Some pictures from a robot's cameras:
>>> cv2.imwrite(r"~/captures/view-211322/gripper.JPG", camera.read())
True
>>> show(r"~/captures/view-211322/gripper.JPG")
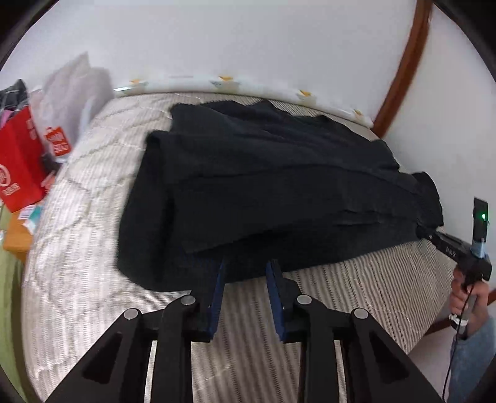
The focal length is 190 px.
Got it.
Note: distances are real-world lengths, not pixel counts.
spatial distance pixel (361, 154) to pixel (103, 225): 44.3 centimeters
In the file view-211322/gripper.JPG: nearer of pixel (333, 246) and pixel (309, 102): pixel (333, 246)
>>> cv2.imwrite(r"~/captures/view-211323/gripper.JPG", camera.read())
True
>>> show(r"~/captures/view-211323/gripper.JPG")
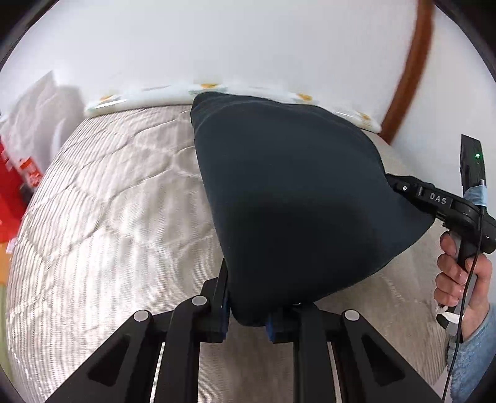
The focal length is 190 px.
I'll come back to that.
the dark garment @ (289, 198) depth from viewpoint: 10.5 centimeters
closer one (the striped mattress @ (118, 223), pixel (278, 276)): pixel (278, 276)
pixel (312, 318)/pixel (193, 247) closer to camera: pixel (312, 318)
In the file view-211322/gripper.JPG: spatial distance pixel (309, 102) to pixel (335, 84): 15.0 centimeters
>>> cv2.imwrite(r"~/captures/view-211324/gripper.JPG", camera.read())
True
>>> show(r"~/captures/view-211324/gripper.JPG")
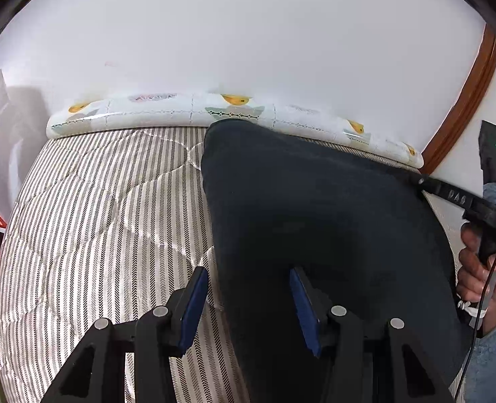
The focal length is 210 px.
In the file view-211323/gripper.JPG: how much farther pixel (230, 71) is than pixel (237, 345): 25.1 centimeters
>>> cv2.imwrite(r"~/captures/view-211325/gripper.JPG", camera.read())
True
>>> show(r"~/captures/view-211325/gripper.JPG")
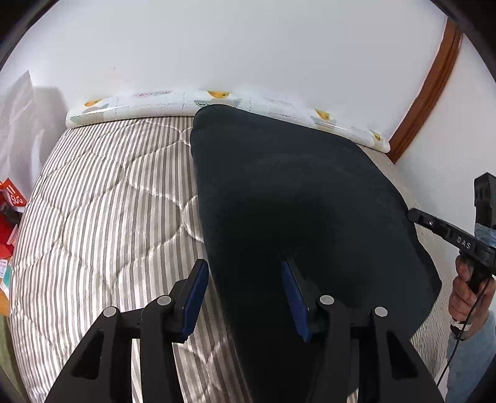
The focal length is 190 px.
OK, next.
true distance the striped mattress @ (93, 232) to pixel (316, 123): 44.4 centimeters
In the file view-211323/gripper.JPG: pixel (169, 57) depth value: 29.8 centimeters
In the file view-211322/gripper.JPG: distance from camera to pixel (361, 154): 32.5 centimeters
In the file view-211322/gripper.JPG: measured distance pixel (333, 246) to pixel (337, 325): 13.2 centimeters
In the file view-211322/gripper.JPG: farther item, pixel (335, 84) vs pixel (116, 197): pixel (335, 84)
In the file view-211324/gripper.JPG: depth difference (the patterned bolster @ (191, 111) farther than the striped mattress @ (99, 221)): 10.4 centimeters
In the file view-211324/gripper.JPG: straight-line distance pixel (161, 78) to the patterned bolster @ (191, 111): 8.2 centimeters
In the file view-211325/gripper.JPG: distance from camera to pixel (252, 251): 13.5 centimeters
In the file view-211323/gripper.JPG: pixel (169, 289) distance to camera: 13.7 centimeters
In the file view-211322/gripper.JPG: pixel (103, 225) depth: 15.9 centimeters
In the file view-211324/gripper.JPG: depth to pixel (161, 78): 25.5 centimeters
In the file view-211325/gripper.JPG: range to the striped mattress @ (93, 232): 14.6 centimeters
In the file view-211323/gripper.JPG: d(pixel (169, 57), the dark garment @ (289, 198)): 44.3 centimeters
